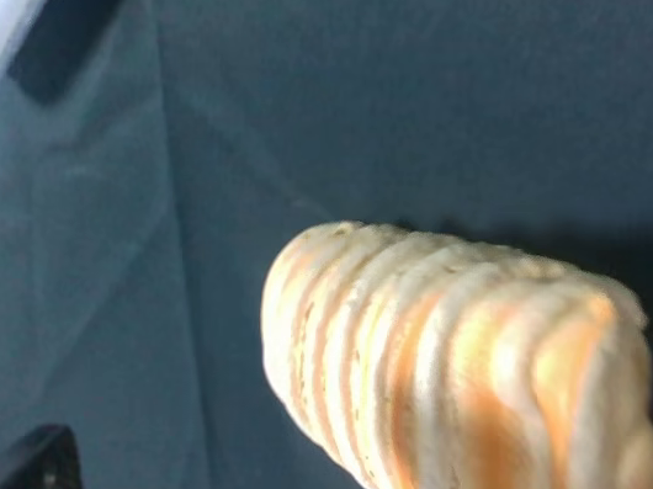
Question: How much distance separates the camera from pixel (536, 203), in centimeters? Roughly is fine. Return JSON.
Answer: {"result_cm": 19}

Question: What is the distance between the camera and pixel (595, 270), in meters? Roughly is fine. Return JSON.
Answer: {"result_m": 0.19}

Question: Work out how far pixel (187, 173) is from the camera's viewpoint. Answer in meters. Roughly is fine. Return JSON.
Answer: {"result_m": 0.25}

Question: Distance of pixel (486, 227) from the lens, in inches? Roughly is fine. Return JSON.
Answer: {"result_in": 8}

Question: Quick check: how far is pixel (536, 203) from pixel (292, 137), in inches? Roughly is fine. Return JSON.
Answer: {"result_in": 3}

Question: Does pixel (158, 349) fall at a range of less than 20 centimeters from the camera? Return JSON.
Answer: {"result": false}

